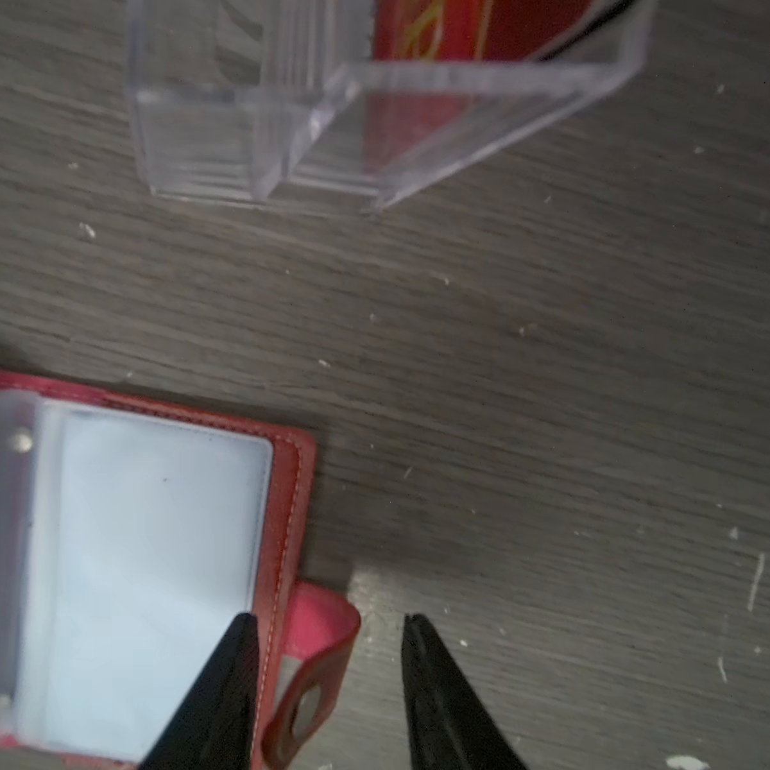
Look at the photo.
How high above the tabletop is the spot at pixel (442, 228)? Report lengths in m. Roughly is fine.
0.00 meters
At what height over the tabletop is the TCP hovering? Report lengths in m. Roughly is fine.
0.03 meters
